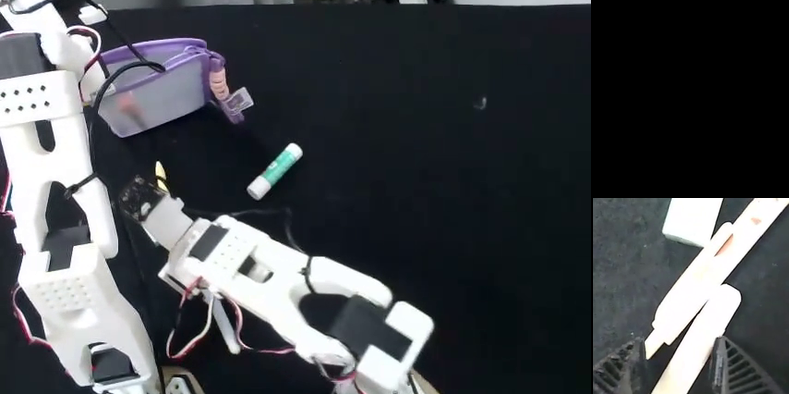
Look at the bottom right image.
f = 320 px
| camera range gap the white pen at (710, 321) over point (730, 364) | 3 cm. |
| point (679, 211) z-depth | 14 cm. |
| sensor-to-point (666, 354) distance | 15 cm. |
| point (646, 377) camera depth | 14 cm. |
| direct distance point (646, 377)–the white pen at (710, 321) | 4 cm. |
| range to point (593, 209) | 14 cm. |
